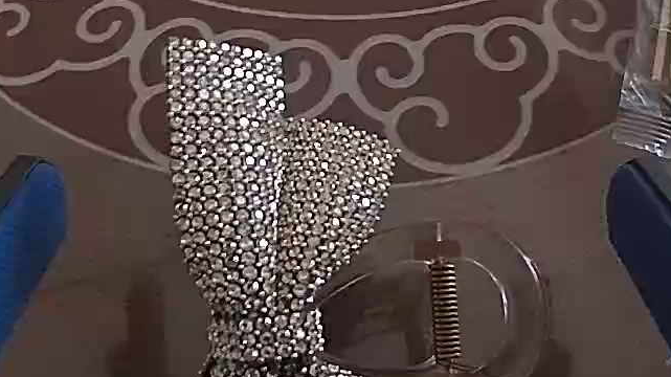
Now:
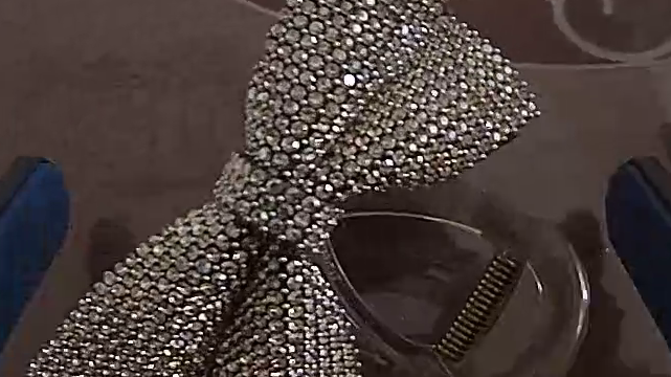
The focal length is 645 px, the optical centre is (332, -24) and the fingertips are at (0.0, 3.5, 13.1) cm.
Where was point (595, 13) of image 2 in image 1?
[429, 127]
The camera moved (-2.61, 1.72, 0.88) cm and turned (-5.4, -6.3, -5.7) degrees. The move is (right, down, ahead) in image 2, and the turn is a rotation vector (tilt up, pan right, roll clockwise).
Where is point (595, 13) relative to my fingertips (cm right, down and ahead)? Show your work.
Same point in image 1: (429, 127)
Lens distortion: too large to triangulate
Depth by eye ≈ 15.0 cm
Right of the camera ≈ 6.5 cm
Down from the camera ≈ 0.9 cm
From the fingertips = (right, down, depth) - fingertips = (6.5, 0.9, 15.0) - (0.0, 3.5, 13.1) = (6.5, -2.6, 1.9) cm
Between the fingers? no
